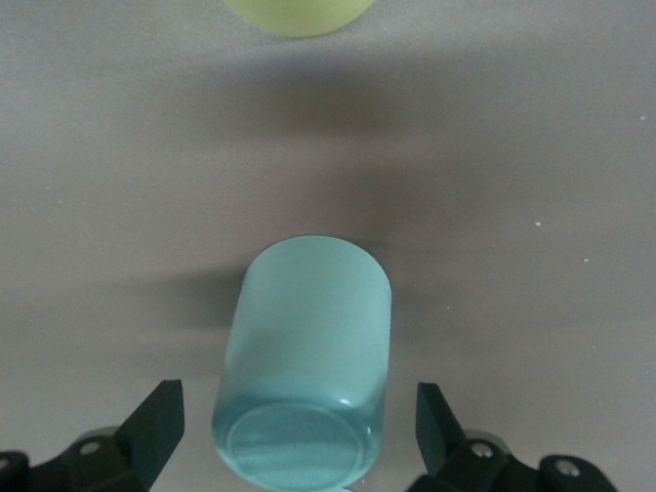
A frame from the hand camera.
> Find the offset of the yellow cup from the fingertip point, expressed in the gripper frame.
0.4 centimetres left, 14.1 centimetres up, 1.3 centimetres back
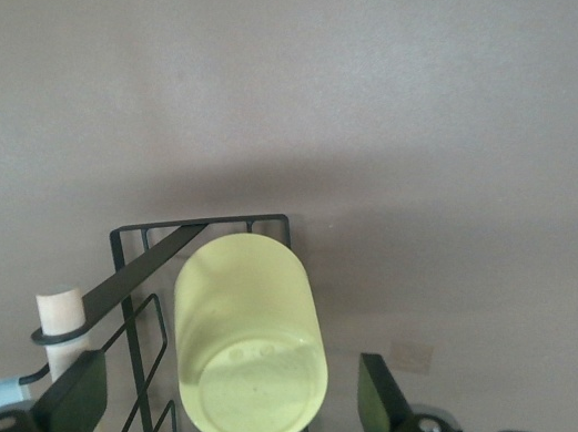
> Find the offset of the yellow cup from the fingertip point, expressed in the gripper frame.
0.7 centimetres right, 0.1 centimetres down, 0.4 centimetres back
